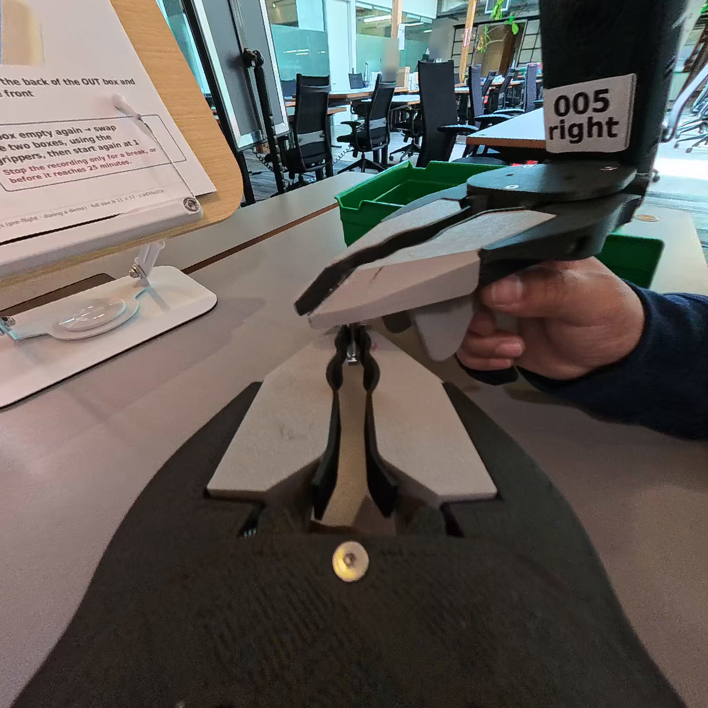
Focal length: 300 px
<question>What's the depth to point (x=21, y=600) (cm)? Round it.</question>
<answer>I'd say 15 cm.</answer>
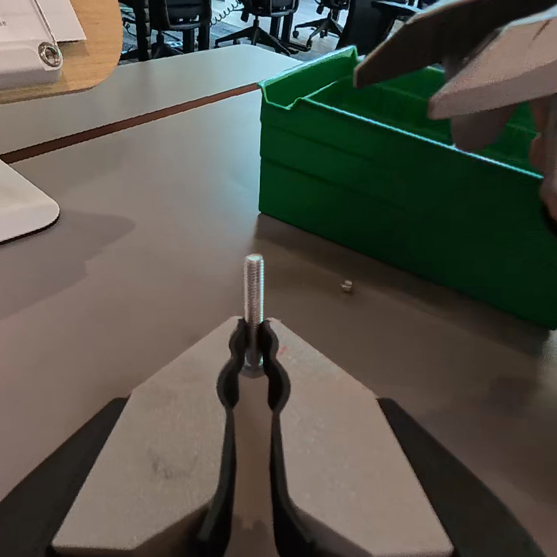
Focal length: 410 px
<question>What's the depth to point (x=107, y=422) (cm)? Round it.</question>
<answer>I'd say 8 cm.</answer>
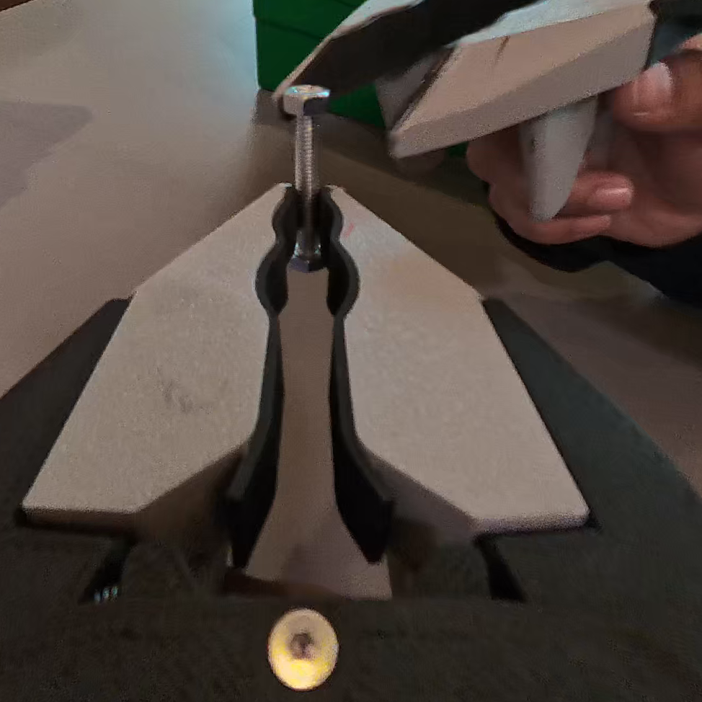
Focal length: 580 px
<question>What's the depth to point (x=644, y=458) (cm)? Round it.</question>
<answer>I'd say 8 cm.</answer>
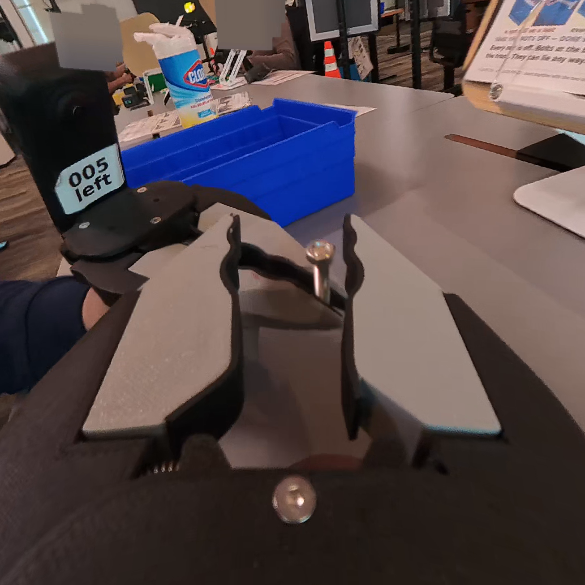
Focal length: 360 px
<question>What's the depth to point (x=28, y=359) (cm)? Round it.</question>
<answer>I'd say 28 cm.</answer>
